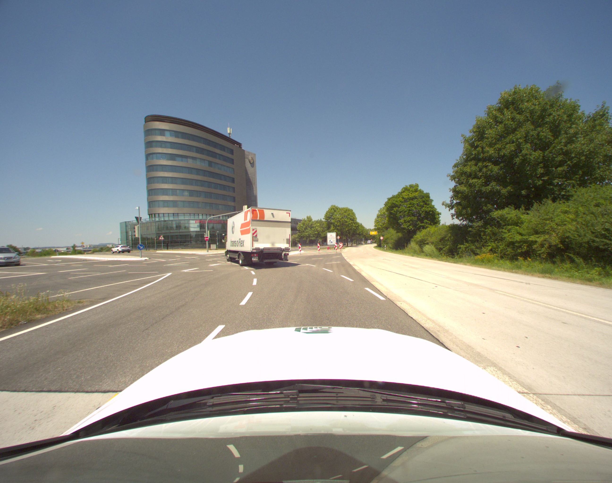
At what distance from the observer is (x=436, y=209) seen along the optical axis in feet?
122

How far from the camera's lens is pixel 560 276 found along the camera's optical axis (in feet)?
31.5

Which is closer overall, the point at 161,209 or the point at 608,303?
the point at 608,303

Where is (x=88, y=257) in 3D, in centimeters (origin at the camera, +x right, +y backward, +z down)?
(-2536, -2622, 199)

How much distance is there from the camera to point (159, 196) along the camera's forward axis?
222 feet

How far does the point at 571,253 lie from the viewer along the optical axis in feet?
35.4

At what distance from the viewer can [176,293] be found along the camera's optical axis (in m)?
7.04

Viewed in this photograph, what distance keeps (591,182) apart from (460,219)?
29.9 feet

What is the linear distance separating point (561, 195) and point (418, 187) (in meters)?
24.0

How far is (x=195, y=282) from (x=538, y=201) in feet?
75.6

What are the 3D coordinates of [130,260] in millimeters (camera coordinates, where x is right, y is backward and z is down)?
(-17271, -22035, 1959)

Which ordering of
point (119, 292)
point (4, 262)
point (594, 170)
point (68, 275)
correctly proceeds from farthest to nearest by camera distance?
point (4, 262) → point (594, 170) → point (68, 275) → point (119, 292)

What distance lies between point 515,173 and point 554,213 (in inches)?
314

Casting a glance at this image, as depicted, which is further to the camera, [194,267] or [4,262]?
[4,262]

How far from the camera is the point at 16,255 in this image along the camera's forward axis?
1852 centimetres

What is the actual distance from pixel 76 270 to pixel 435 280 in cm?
2002

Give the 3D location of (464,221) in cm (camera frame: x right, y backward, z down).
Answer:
(1585, -2352, -192)

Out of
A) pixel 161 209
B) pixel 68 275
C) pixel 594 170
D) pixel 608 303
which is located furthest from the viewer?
pixel 161 209

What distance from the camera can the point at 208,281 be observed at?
371 inches

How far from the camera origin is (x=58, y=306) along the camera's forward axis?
5.85 meters

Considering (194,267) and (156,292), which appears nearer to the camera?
(156,292)

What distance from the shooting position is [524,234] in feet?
49.1

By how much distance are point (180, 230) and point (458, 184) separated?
6425 cm
